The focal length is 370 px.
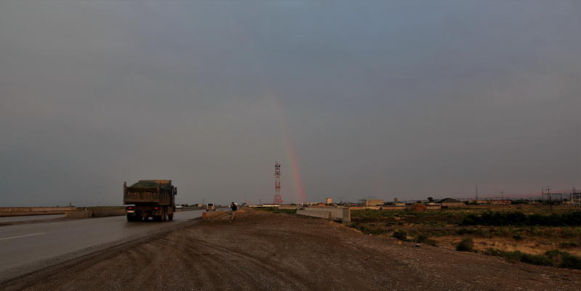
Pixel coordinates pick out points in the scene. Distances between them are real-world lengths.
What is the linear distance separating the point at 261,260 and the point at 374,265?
12.2 feet

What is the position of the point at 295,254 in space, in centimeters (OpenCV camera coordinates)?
(21, 418, 1405)

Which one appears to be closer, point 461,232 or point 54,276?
point 54,276

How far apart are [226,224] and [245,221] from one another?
4286 millimetres

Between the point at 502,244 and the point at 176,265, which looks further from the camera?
the point at 502,244

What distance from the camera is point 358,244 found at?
18.2 meters

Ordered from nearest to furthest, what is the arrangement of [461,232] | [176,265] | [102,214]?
[176,265] → [461,232] → [102,214]

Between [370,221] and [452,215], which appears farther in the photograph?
[452,215]

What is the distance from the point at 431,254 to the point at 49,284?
13682 millimetres

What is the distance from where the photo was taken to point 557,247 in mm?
26656

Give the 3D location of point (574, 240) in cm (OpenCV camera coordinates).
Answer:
(2416, 811, 3119)

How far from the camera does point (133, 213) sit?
3372 cm

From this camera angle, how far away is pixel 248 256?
1309 cm

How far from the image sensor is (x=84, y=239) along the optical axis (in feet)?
57.0

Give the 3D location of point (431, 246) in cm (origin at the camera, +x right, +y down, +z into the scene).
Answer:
(766, 547, 1984)

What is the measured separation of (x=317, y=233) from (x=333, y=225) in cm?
855

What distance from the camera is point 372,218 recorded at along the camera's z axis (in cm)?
6075

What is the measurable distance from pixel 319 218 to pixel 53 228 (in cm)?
2849

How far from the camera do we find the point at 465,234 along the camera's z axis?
35.1m

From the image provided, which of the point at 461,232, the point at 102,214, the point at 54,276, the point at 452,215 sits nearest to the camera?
the point at 54,276

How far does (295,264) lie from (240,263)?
68.8 inches

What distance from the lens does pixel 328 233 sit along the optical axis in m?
24.2

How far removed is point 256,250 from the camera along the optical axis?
14750 millimetres
